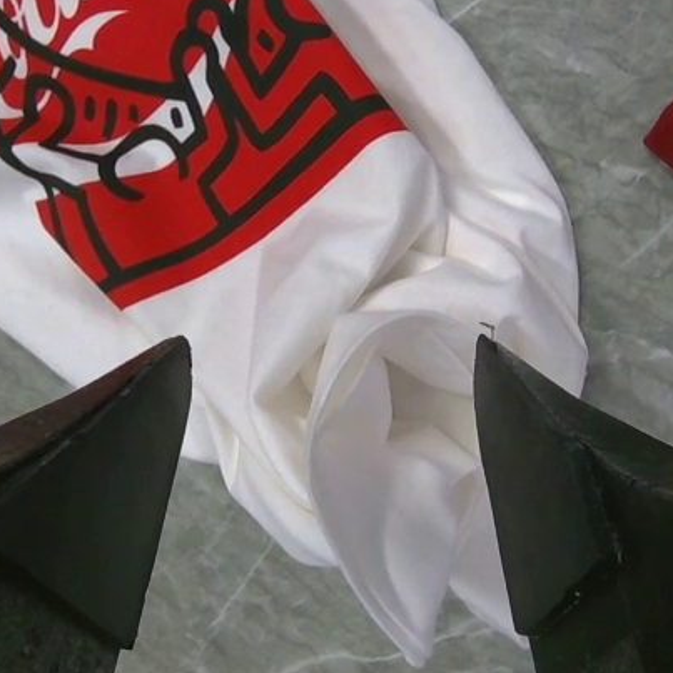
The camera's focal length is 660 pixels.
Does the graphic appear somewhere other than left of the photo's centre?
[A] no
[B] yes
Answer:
A
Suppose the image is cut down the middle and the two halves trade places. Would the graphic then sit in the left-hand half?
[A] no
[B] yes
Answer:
A
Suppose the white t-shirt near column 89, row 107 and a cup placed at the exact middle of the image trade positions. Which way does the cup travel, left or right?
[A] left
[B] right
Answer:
A
